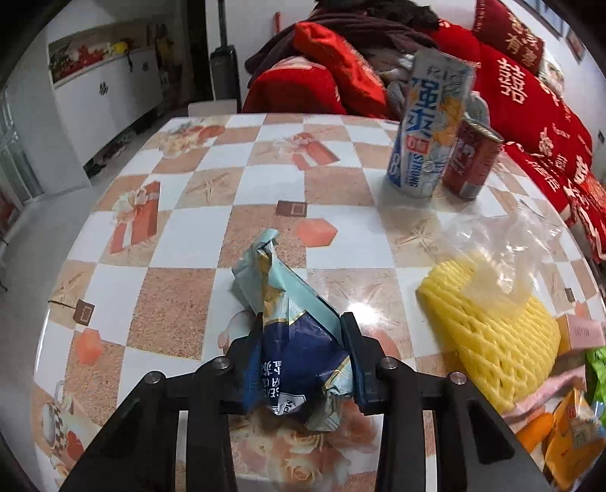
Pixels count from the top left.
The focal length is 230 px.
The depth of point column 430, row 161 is 17.2 cm.
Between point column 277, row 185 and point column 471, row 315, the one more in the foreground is point column 471, row 315.
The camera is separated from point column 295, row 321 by 9.6 cm.
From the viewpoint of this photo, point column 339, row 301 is 14.1 cm away.
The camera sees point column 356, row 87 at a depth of 45.9 cm.
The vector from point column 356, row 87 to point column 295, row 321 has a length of 59.7 cm.
